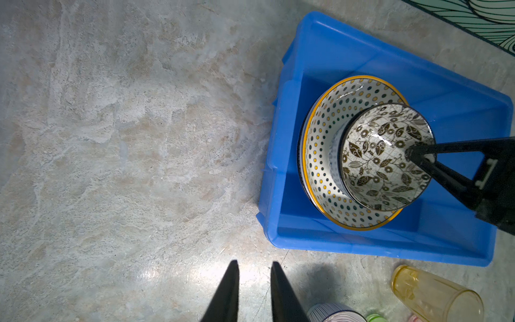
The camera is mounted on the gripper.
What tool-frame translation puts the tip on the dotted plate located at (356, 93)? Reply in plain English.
It needs 15.6 cm to the right, 5.7 cm up and 22.2 cm forward.
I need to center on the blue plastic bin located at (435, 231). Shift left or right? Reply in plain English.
The blue plastic bin? right.
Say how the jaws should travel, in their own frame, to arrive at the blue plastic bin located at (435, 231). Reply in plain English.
In the end effector's own frame, reaching the blue plastic bin located at (435, 231) takes a move of 33.7 cm to the right, 16.3 cm down and 18.1 cm forward.
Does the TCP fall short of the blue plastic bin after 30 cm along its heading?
No.
